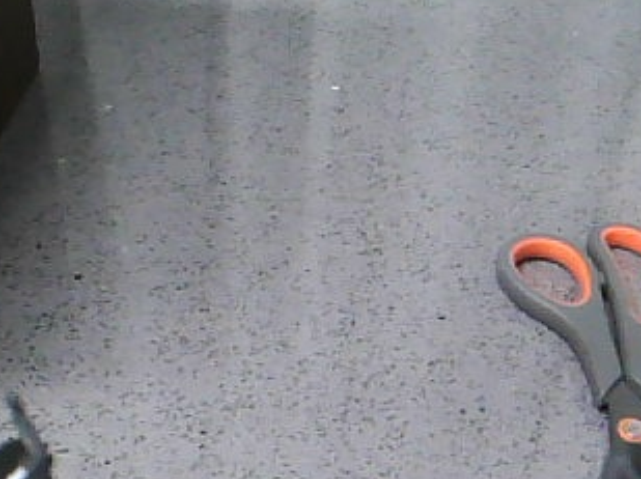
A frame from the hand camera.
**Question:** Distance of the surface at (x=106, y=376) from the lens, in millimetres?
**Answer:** 375 millimetres

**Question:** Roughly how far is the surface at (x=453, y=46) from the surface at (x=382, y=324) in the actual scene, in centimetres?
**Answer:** 24 centimetres

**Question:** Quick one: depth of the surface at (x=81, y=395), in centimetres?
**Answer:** 37 centimetres

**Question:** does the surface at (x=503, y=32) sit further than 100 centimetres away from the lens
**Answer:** no

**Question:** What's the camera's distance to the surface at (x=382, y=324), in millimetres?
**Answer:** 404 millimetres

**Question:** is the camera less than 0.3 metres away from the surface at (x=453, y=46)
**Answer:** no

